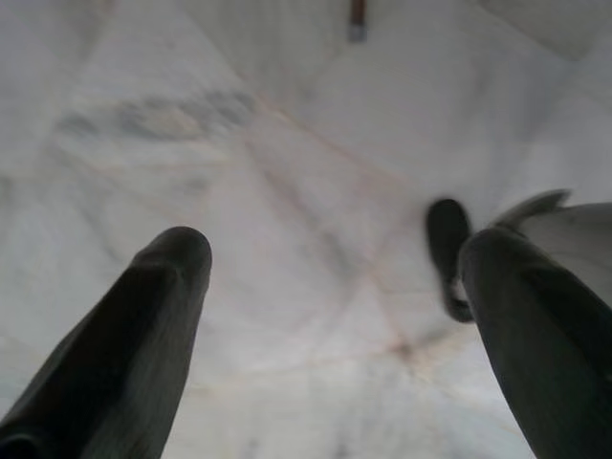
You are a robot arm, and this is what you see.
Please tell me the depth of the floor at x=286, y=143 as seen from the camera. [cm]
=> 59.8cm
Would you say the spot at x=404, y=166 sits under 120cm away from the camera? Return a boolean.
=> True
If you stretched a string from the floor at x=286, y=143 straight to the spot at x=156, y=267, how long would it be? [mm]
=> 541mm
